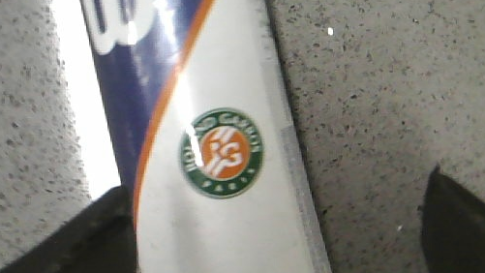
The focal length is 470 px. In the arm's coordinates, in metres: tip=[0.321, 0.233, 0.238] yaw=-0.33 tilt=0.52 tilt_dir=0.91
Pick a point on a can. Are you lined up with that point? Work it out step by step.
Can: pixel (230, 246)
Spot straight below the gripper: (256, 199)
Error right in the picture ≈ -0.009 m
Error up in the picture ≈ -0.015 m
Picture right, in the arm's axes = (cos(yaw), sin(yaw)) = (cos(-0.33), sin(-0.33)) = (0.946, -0.324)
Picture up, in the arm's axes = (-sin(yaw), cos(yaw)) = (0.324, 0.946)
Move = error right × picture right + error up × picture up = -0.009 × (0.946, -0.324) + (-0.015) × (0.324, 0.946) = (-0.013, -0.011) m
Target = tip + move = (0.321, 0.233) + (-0.013, -0.011) = (0.308, 0.222) m
Distance to move = √((-0.013)² + (-0.011)²) = 0.017 m
Lined up (within 0.02 m)? 0.017 < 0.02, so yes
